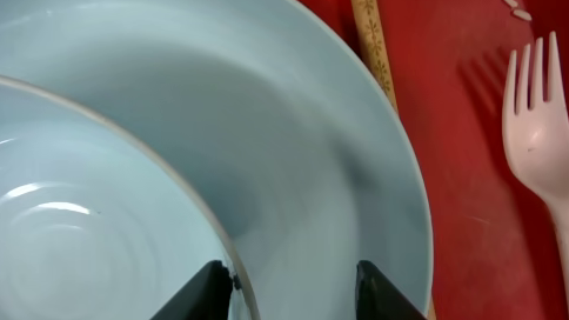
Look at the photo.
Input: Distance, point (x=457, y=178) to the wooden chopstick at (x=365, y=14)? [centimeters] A rough figure will do. Number only.
Output: 7
Input: From where this photo was taken, how far away is point (x=443, y=135)? [centimeters] A rough figure will do. Number only.
Output: 13
Input: Is the light blue bowl at (x=59, y=226) nearer than 4.9 cm to the camera or not? Return a boolean.
Output: False
Input: Point to a light blue plate.
Output: (x=305, y=110)
Input: How far are point (x=77, y=237) and point (x=200, y=237) from each other? [centimeters] A rough figure will do. Number only.
Output: 4
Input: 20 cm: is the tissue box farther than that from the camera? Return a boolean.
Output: No tissue box in this image.
